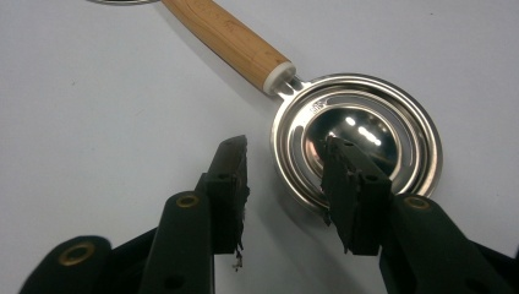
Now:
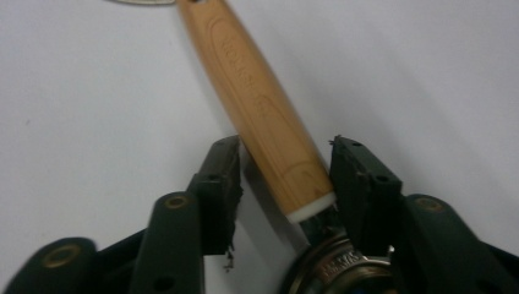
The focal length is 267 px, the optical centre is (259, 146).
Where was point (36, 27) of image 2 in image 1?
[72, 29]
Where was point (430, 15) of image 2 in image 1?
out of view
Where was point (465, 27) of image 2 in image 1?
out of view
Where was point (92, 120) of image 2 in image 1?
[118, 73]
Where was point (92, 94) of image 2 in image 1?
[116, 59]
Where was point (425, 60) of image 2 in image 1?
out of view
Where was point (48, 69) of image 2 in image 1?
[83, 50]
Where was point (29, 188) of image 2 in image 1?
[78, 122]
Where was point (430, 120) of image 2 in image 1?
[360, 27]
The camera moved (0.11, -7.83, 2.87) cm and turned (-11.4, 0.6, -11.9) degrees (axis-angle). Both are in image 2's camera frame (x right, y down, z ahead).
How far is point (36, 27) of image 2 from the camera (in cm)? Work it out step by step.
Same point in image 1: (72, 29)
Lens distortion: small
With the camera's turn undone = (72, 29) rotated by (11.4, -0.6, 11.9) degrees = (80, -86)
Shift in y = -86 − 27 = -113 px
Pixels from centre = -86 − 146 = -232 px
Depth = (focal length × move down − pixels from centre × move ahead) / shift = (267 × (-7.83) − (-232) × 2.87) / (-113) = (-2090.61 − (-665.84)) / (-113) = -1424.77 / (-113) = 12.6 cm
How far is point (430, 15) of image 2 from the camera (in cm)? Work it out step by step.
Same point in image 1: out of view, so can't triangulate
Depth ≈ 13.1 cm
